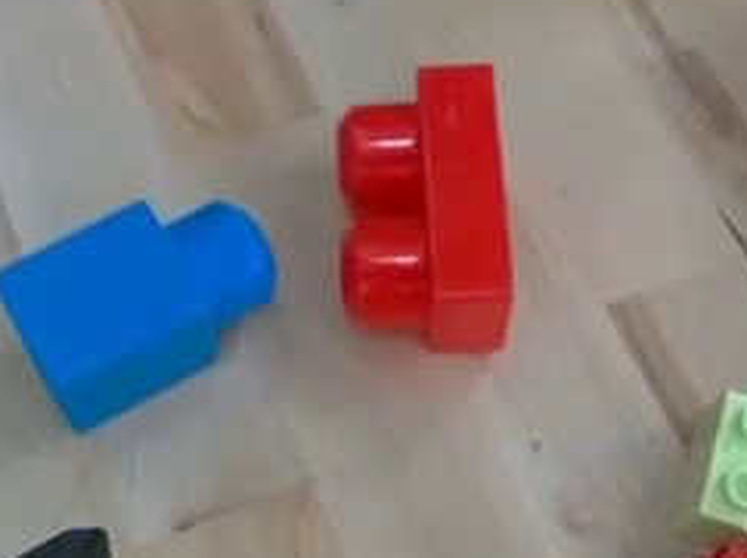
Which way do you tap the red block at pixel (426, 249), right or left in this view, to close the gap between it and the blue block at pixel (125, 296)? left
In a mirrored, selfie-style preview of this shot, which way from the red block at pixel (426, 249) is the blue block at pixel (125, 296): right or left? right
